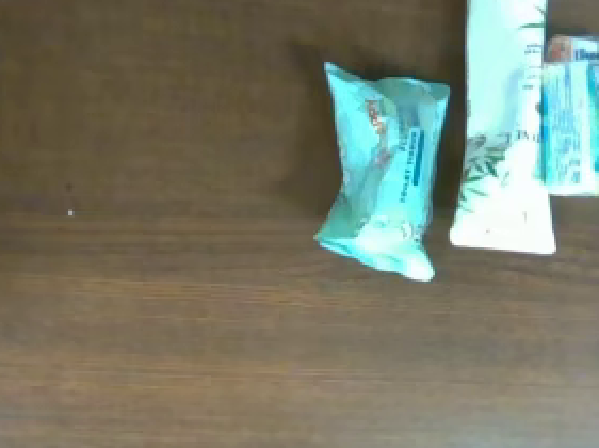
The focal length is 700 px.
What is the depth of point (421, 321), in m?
0.437
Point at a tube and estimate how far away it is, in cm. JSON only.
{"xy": [504, 222], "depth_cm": 40.2}
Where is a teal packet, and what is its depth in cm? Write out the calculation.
Pixel: (391, 109)
Opposite edges: (372, 266), (388, 78)
Span in the image = √((388 − 372)² + (266 − 78)²) = 189 px
Actual span ≈ 11.1 cm
Distance from the camera = focal length × actual span ÷ span in the image = 700 × 11.1 ÷ 189 = 41.1 cm
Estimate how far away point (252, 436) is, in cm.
42.0
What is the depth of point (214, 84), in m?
0.423
